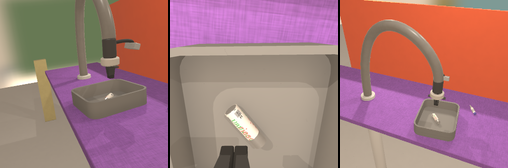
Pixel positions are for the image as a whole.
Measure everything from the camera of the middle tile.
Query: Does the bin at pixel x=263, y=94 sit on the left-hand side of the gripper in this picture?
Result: No.
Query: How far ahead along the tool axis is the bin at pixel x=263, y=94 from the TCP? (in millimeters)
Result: 88
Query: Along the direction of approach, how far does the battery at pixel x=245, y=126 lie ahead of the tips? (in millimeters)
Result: 69
